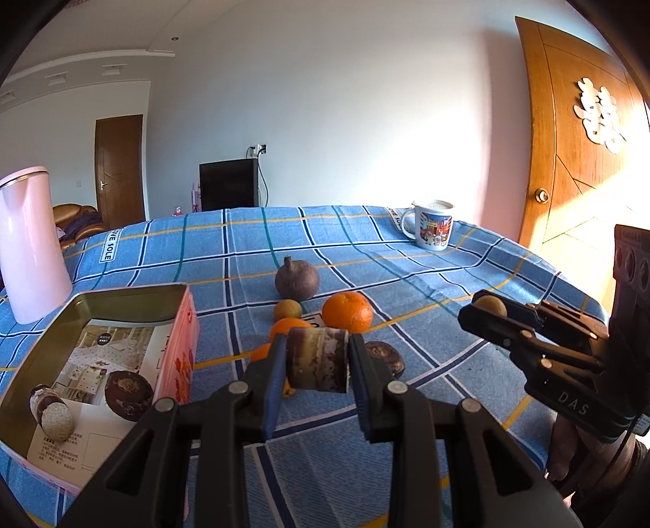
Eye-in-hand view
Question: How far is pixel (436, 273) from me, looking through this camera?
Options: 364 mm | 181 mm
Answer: 364 mm

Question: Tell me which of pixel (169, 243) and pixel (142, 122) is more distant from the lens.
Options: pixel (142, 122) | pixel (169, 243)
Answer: pixel (142, 122)

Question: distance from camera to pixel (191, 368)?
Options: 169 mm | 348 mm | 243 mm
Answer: 169 mm

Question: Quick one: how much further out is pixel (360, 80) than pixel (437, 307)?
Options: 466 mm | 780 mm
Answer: 780 mm

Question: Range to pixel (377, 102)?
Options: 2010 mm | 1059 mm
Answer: 1059 mm

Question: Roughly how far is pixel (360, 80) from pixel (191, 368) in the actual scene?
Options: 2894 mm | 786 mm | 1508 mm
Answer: 1508 mm

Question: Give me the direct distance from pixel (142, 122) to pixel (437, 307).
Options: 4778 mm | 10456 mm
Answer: 4778 mm

